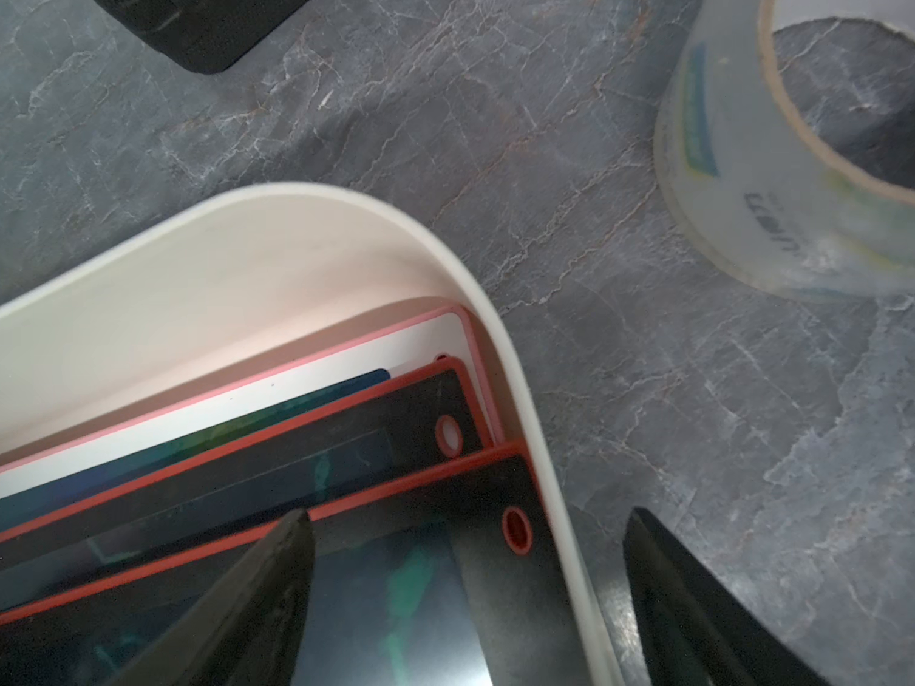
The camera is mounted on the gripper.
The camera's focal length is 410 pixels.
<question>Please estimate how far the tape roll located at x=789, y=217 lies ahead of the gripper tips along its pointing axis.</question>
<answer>3.1 centimeters</answer>
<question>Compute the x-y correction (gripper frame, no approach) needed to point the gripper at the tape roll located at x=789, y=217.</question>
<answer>right by 7.2 centimeters, up by 6.4 centimeters</answer>
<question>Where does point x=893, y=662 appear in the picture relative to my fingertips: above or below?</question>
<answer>below</answer>
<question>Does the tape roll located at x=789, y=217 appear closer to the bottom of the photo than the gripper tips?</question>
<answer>no</answer>
